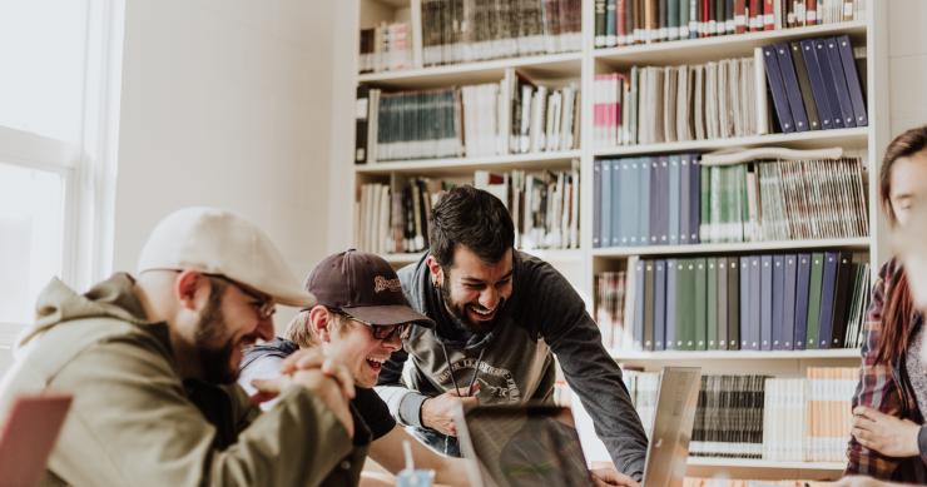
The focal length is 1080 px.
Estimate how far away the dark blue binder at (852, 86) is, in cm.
377.0
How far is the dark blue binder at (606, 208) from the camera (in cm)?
409.8
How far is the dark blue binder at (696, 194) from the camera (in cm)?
398.6
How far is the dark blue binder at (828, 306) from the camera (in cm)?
375.2
